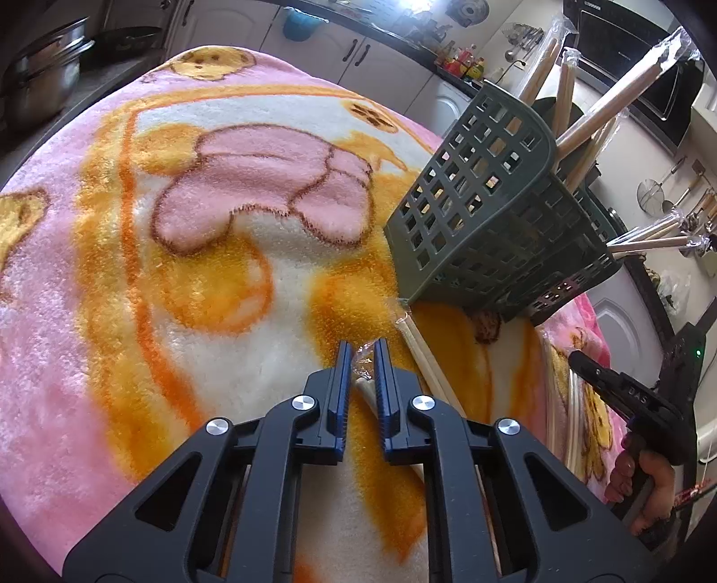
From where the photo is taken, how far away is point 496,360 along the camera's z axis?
0.556ft

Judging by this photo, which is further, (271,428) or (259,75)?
(259,75)

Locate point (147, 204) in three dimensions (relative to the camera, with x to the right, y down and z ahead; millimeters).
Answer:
(-109, -42, 107)

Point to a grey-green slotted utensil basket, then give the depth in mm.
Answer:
[484,202], 112 mm

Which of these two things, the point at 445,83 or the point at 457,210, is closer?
the point at 457,210

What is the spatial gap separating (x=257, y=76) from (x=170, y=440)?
1.326ft

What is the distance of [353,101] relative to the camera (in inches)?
14.32

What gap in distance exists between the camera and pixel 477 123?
117 mm

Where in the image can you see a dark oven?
[637, 54]

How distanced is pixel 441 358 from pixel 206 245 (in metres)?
0.134

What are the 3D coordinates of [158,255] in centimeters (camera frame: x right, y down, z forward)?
(-8.8, -1.3, 9.9)

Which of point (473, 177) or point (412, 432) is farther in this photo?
point (473, 177)

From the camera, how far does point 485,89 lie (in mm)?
110

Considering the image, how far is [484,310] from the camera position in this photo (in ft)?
0.629

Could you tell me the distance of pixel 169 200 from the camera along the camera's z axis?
11.5cm

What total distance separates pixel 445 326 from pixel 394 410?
9.5 cm

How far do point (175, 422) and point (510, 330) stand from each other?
0.746ft

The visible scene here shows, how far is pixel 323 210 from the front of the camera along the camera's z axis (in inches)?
6.58

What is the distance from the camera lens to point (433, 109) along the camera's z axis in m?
1.111
